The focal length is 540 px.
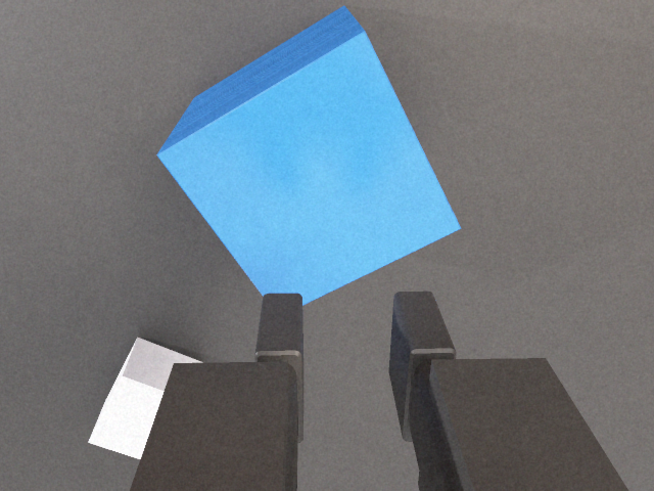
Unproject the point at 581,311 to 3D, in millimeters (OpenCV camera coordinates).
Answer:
(111, 29, 236)

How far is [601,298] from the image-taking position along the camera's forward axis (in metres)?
0.23

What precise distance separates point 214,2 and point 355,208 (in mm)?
84

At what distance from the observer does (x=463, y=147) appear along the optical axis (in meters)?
0.20

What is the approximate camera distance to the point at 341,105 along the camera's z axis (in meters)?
0.13

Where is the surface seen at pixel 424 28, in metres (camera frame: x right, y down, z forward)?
(0.032, -0.071, 0.176)

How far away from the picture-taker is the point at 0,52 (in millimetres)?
172

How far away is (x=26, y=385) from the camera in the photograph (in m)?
0.24

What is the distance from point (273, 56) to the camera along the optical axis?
0.532 ft

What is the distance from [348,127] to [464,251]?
10.5 centimetres

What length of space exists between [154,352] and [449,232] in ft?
0.47

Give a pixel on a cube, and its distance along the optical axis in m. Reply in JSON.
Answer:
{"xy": [309, 165], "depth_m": 0.136}

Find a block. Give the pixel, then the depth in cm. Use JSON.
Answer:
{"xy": [135, 398], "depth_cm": 21.3}

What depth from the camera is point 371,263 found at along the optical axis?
0.494 feet

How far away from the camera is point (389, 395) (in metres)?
0.26

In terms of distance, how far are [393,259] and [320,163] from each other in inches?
1.39
